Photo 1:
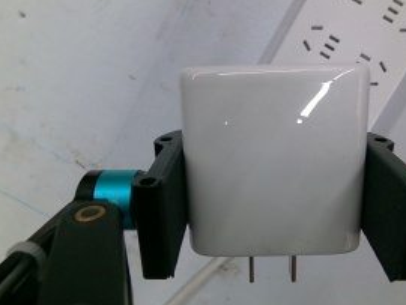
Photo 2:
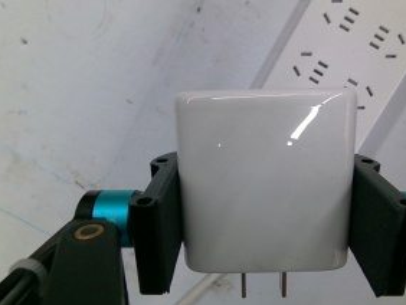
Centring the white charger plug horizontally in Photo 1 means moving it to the left.
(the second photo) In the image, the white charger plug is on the right.
